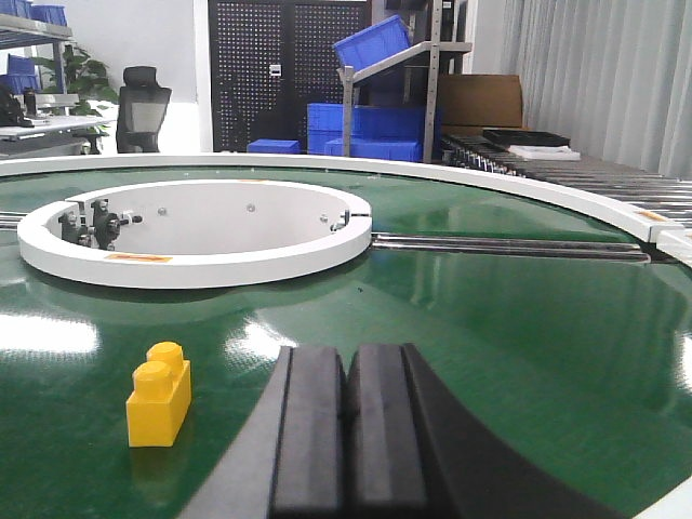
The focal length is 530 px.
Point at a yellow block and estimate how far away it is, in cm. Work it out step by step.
Location: (159, 400)
Opposite edges: (158, 343), (158, 446)
Size in the image = 446 - 343 = 103 px
Actual size ≈ 7.8 cm
Distance = focal length × actual size / size in the image = 530 × 7.8 / 103 = 40.1 cm
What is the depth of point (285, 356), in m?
0.109
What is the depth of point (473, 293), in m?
0.705
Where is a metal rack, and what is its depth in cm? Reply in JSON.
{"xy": [430, 49], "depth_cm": 239.9}
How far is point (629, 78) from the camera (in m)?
2.493
